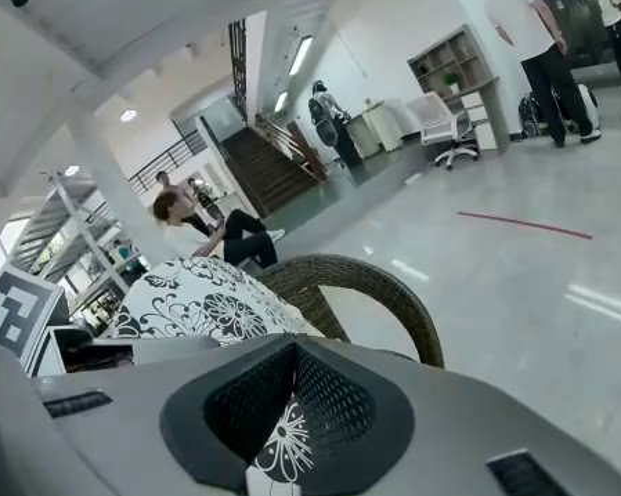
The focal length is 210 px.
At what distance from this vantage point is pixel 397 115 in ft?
8.89

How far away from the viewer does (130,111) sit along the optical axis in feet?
14.10

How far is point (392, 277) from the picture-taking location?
15.76 inches

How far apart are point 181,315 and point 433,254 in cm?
132.4

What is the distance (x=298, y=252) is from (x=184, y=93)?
700.1 cm

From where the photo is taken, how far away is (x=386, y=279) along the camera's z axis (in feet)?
1.33

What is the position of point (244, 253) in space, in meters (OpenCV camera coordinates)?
(-0.507, 0.047, 1.558)

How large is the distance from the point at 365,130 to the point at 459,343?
11.240 ft

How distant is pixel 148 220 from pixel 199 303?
2.02m

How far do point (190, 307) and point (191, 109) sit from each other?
8109mm

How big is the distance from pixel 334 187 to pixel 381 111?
4.538ft

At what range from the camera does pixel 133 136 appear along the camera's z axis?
4884 millimetres

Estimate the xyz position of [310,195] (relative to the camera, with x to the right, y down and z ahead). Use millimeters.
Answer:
(3, -831, 3240)

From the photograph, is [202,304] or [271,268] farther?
[271,268]

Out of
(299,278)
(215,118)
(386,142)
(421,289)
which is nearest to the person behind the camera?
(299,278)

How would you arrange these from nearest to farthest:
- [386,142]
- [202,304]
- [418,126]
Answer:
[202,304], [418,126], [386,142]

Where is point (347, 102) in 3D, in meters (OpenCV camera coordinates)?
(0.738, -2.738, 3.412)

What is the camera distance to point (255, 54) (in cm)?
244.1

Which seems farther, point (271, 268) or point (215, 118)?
point (215, 118)

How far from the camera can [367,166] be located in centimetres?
278.4

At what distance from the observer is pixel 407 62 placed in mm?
1888

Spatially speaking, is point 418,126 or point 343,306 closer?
point 343,306

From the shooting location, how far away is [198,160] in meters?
6.04
